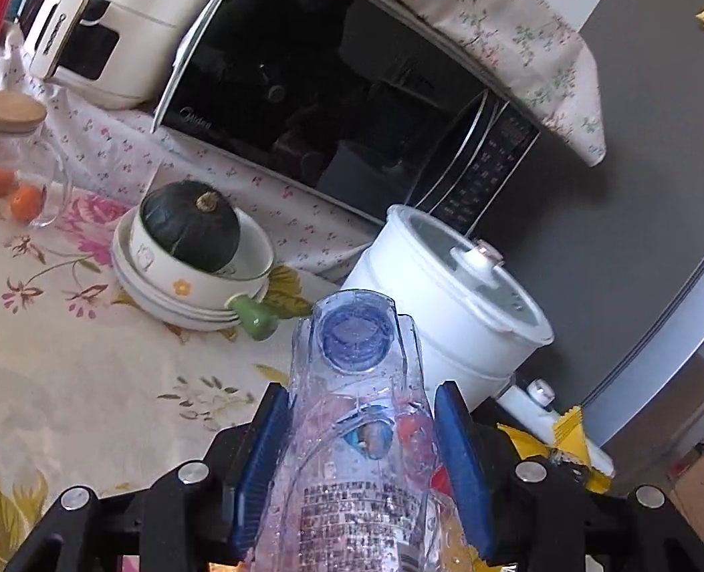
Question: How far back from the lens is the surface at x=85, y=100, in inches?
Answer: 16.3 inches

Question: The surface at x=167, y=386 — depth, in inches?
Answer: 12.4 inches

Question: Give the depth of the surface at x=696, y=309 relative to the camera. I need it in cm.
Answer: 40.3 centimetres

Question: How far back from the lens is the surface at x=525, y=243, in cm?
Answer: 71.1 centimetres

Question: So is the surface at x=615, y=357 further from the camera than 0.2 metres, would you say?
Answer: Yes

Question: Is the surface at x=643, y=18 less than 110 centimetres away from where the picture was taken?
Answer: Yes

